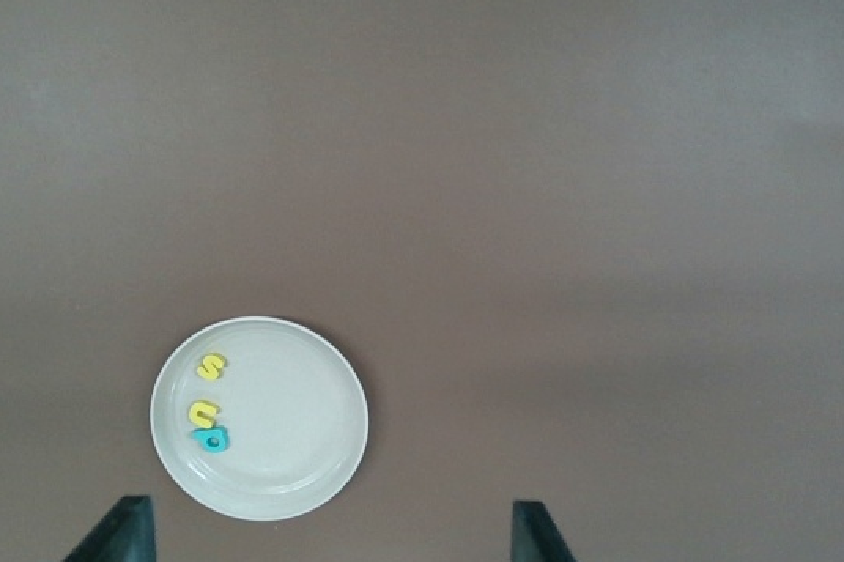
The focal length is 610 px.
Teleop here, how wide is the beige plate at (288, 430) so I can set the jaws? 19.8 centimetres.
